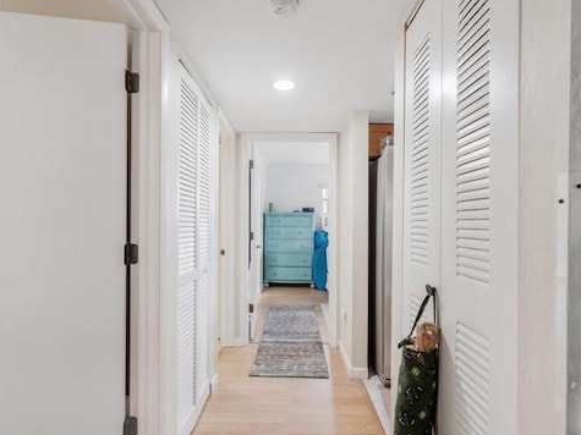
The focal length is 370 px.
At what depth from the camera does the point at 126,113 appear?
1528mm

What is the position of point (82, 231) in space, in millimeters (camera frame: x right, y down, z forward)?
(-801, 55, 1405)

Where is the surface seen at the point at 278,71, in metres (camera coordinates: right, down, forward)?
(-0.07, -0.86, 2.17)

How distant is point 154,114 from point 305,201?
5.53 metres

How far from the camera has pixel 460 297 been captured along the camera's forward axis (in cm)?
105

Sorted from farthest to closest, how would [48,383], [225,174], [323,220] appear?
[323,220], [225,174], [48,383]

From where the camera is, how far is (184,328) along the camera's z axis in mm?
1995

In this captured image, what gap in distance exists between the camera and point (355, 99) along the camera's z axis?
264 cm

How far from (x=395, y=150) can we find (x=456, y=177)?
0.71 meters

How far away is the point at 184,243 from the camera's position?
1997mm

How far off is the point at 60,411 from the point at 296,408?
1.42 metres

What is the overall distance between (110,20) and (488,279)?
5.73 feet

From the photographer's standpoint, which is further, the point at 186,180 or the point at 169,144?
the point at 186,180

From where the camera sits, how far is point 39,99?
137 cm

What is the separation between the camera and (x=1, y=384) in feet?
4.39

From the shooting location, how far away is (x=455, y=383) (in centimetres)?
107

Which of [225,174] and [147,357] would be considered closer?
[147,357]

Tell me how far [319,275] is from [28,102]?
5315mm

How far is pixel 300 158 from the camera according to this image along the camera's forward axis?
247 inches

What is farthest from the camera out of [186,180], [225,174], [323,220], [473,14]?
[323,220]

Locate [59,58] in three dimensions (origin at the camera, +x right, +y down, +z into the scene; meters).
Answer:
(-0.88, -0.60, 1.39)

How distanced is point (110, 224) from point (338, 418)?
177 cm

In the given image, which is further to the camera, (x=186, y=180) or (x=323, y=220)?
(x=323, y=220)
